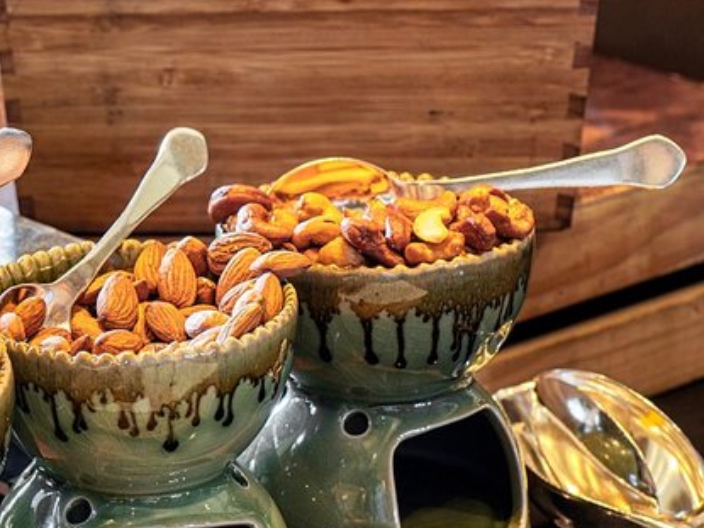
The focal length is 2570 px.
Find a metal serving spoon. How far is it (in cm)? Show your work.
Position in the image: (558, 174)
Edges: (270, 187), (684, 163)
Apparent span = sqrt((684 - 270)**2 + (187 - 163)**2) = 415 px
True span ~ 17.3 cm
Depth = focal length * true span / apparent span = 2570 * 17.3 / 415 = 107.1 cm
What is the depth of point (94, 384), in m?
0.947
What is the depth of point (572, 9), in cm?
132.9
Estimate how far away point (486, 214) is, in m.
1.048
